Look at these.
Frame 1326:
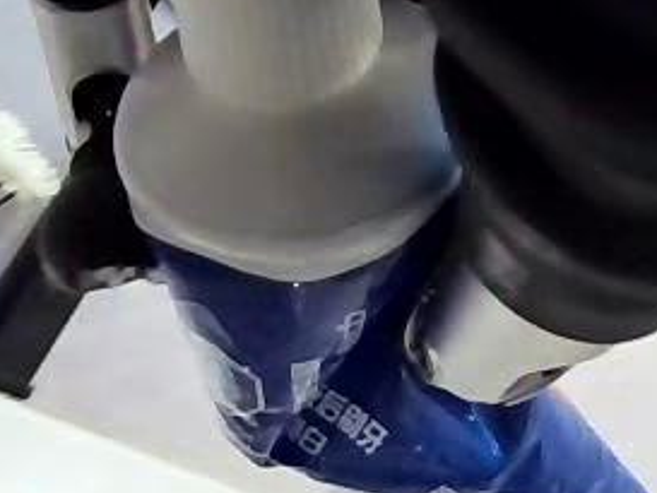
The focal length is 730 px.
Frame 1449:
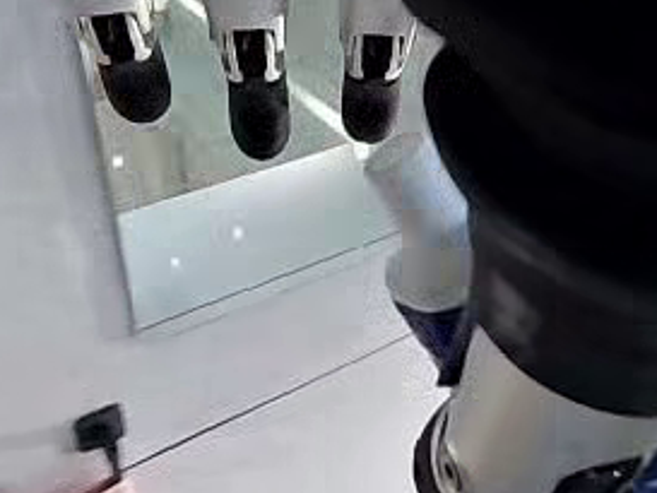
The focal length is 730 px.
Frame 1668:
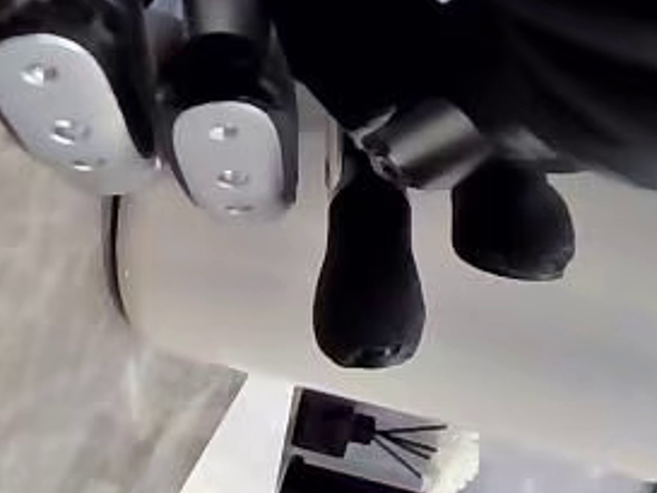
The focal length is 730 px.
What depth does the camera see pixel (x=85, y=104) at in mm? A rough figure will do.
It's 94 mm away.
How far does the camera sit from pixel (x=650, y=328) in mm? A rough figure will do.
Estimated at 126 mm.
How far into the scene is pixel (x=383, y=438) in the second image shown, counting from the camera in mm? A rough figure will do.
About 1223 mm from the camera.
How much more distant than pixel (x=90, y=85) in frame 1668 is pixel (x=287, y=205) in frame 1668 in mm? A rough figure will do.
I'd say 21 mm.
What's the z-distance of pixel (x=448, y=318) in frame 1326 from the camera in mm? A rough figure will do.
That's 91 mm.
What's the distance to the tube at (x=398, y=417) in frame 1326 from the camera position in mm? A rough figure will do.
Close to 110 mm.
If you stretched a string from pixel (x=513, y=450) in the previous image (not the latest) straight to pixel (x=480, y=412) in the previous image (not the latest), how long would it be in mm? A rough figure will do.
It comes to 14 mm.
